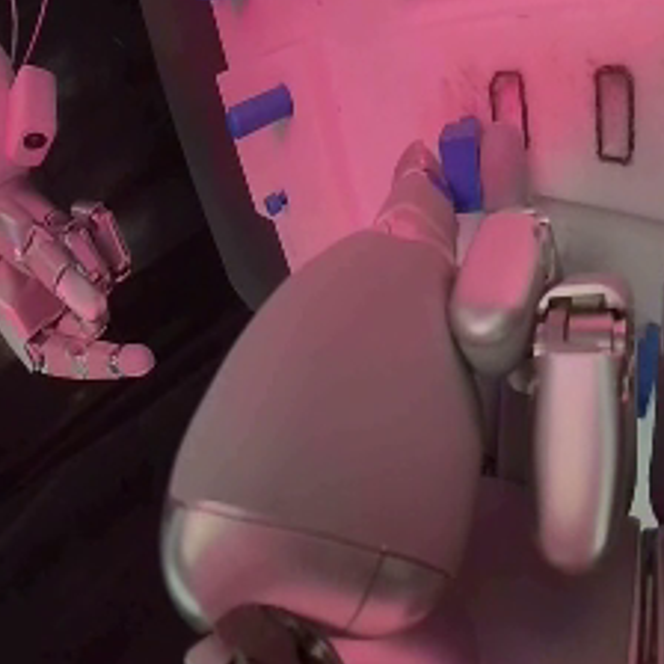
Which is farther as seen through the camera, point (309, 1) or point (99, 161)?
point (99, 161)

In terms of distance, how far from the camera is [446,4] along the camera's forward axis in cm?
12.3

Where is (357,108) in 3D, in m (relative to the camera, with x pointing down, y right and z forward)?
(-0.090, 0.010, 0.193)

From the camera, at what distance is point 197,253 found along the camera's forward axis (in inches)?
52.79

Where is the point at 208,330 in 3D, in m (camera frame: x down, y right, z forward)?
(0.004, -0.422, 1.395)

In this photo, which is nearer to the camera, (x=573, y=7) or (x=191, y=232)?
(x=573, y=7)

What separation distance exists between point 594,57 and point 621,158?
2.6 centimetres

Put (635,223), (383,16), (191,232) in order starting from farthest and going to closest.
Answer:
(191,232) > (383,16) > (635,223)

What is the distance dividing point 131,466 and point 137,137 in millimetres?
732

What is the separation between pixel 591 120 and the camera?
9.5 centimetres

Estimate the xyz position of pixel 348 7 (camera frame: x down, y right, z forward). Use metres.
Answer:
(-0.119, 0.003, 0.164)

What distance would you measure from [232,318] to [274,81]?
1.248 metres

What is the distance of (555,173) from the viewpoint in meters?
0.115

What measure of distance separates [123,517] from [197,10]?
1.012 meters

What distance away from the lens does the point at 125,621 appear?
0.851 metres

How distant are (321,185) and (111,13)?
1.042 meters

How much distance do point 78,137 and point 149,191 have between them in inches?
9.96

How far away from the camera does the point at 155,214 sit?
47.61 inches

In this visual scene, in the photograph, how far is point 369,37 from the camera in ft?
0.533

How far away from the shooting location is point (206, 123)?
422 millimetres

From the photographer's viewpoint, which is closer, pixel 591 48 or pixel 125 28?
pixel 591 48

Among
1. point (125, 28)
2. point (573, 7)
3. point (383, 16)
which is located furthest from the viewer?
point (125, 28)

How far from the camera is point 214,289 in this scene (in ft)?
4.679
